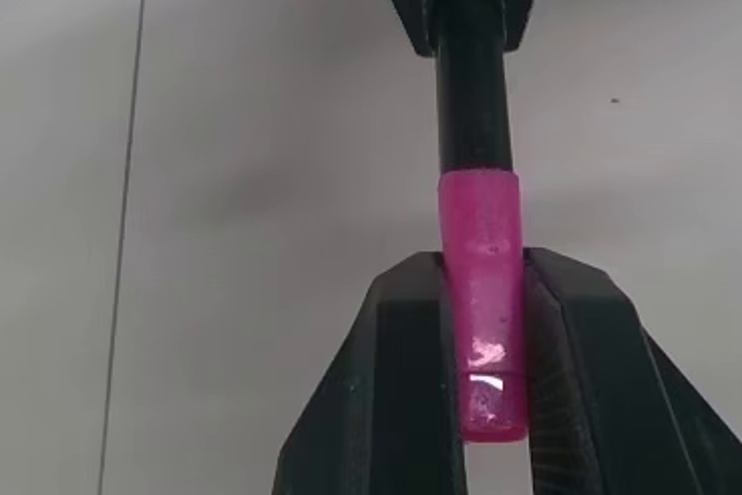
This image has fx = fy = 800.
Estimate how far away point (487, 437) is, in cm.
8.9
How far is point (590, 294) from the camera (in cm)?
8.2
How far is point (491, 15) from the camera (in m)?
0.107
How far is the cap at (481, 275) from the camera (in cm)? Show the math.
Real size ~ 3.3 cm
Edge pixels: (477, 169), (489, 440)
Apparent size = sqrt((489 - 477)**2 + (440 - 169)**2) = 271 px
Depth = focal length * real size / apparent size = 800 * 3.3 / 271 = 9.7 cm
